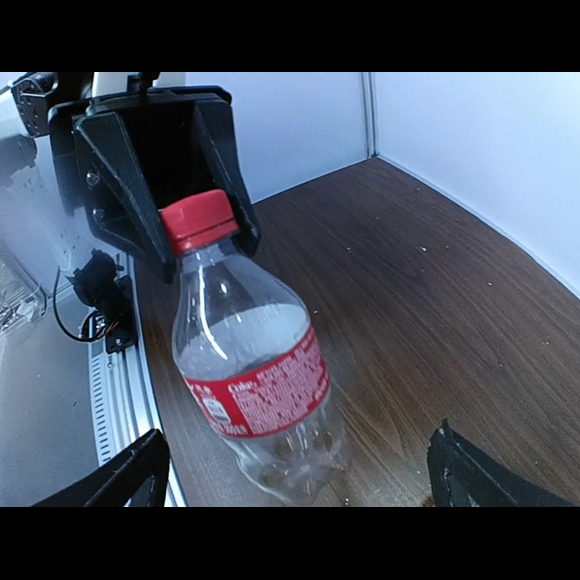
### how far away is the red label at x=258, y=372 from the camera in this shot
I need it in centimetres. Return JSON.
{"value_cm": 10.6}

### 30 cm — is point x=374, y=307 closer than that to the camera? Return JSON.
{"value": false}

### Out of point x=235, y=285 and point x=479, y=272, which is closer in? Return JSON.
{"value": "point x=235, y=285"}

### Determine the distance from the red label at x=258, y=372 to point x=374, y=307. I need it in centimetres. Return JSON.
{"value_cm": 38.6}

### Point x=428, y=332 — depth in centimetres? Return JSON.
{"value_cm": 42.1}

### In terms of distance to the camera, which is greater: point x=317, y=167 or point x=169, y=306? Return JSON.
{"value": "point x=317, y=167"}

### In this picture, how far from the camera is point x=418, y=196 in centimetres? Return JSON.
{"value_cm": 64.1}

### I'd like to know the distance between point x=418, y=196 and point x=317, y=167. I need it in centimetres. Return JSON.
{"value_cm": 29.7}

